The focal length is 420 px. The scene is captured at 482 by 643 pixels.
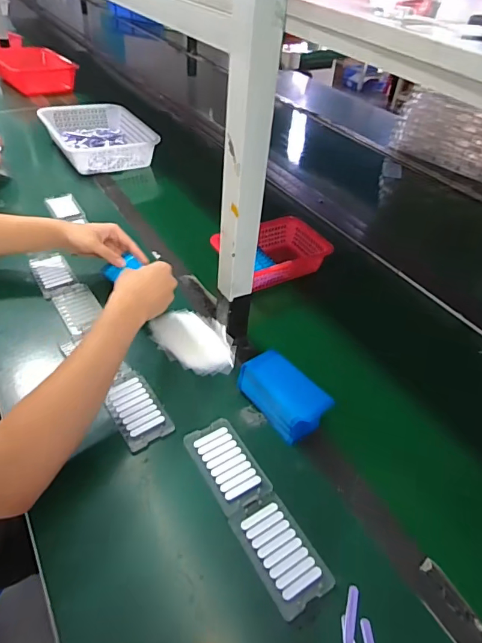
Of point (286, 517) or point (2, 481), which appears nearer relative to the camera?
point (2, 481)

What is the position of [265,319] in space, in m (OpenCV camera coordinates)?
(0.047, -0.004, 0.818)

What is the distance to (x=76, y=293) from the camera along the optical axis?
2.638 ft

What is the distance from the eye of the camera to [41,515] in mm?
500

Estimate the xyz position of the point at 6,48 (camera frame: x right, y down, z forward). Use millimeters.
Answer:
(-1067, -1245, 1936)

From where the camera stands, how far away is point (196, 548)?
0.507 metres

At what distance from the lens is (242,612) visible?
45.9 cm

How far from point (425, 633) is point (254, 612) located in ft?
0.599

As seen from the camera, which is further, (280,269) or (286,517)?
(280,269)

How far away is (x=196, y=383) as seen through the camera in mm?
674

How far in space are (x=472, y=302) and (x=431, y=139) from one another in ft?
1.985

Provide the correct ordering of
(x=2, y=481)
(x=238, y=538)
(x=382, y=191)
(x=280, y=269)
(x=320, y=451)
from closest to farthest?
(x=2, y=481) < (x=238, y=538) < (x=320, y=451) < (x=280, y=269) < (x=382, y=191)

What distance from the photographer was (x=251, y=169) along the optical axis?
53.0 centimetres

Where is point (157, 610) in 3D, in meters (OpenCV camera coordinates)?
(-0.090, 0.311, 0.456)

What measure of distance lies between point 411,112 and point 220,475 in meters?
1.499

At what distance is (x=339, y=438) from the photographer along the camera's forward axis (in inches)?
25.27

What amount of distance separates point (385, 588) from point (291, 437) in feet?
0.669

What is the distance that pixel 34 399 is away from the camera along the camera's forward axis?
0.468 m

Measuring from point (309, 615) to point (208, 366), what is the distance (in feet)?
1.199

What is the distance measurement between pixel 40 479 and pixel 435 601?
46.1 cm

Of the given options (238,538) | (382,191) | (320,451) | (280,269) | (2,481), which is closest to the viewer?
(2,481)

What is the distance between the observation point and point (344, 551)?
0.503 m

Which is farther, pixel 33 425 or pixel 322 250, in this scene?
pixel 322 250
